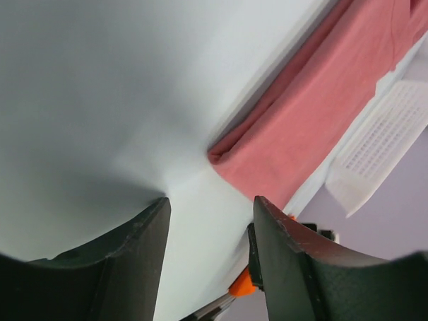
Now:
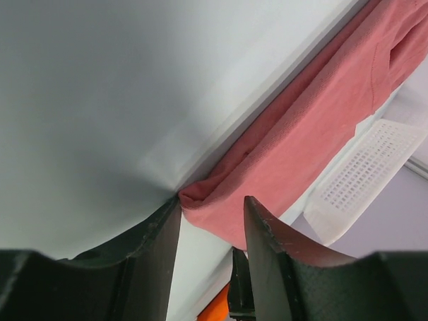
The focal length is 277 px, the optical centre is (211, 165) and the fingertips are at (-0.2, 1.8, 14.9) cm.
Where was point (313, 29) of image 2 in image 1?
out of view
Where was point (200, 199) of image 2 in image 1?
[227, 150]
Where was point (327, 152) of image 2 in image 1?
[348, 113]
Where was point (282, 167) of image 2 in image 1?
[306, 127]
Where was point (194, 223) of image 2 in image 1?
[224, 176]
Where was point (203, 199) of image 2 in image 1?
[230, 149]
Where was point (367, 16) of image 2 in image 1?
out of view
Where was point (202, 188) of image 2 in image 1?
[228, 139]
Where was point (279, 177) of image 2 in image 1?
[303, 139]
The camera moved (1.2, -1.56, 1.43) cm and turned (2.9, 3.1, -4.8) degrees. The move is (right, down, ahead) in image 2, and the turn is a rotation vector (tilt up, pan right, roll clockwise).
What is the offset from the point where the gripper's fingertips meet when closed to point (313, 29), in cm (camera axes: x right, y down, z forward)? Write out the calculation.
In image 1: out of view, so can't triangulate
Estimated depth ≈ 14.9 cm
Right of the camera = (x - centre x) * depth / focal length = (313 - 211) * 14.9 / 277 = 5.5 cm
Down from the camera = (y - centre y) * depth / focal length = (29 - 165) * 14.9 / 277 = -7.3 cm
Offset = (right, down, depth) - fingertips = (5.5, -7.3, 14.9) - (-0.2, 1.8, 14.9) = (5.7, -9.1, 0.0) cm
Is that point where the fingertips would close? no
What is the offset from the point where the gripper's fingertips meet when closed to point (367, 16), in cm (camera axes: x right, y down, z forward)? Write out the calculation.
In image 1: out of view, so can't triangulate
Estimated depth ≈ 18.5 cm
Right of the camera = (x - centre x) * depth / focal length = (367 - 211) * 18.5 / 277 = 10.4 cm
Down from the camera = (y - centre y) * depth / focal length = (16 - 165) * 18.5 / 277 = -10.0 cm
Offset = (right, down, depth) - fingertips = (10.4, -10.0, 18.5) - (-0.2, 1.8, 14.9) = (10.6, -11.8, 3.6) cm
Is that point where the fingertips would close? no
